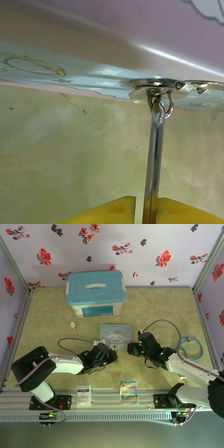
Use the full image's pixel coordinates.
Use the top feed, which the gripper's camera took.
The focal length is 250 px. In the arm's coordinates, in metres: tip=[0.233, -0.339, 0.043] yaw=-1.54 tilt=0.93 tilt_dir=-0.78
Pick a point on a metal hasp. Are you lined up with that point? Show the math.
Metal hasp: pixel (184, 86)
Spot straight below the gripper: (99, 181)
Offset right in the picture: about -0.014 m (measured parallel to the ground, though from here the point appears right of the landing spot)
Offset up in the picture: about 0.035 m
Picture right, in the arm's axes = (cos(yaw), sin(yaw)) = (cos(-1.54), sin(-1.54)) = (0.031, -1.000)
Picture up, in the arm's axes = (-sin(yaw), cos(yaw)) = (1.000, 0.031)
Move = offset right * picture right + offset up * picture up = -0.014 * (0.031, -1.000) + 0.035 * (1.000, 0.031) = (0.035, 0.015) m
Target = tip + move = (0.233, -0.339) + (0.035, 0.015) = (0.268, -0.324) m
Distance to move = sqrt(0.035^2 + 0.015^2) = 0.038 m
Lined up (within 0.02 m)? 0.038 >= 0.02, so no
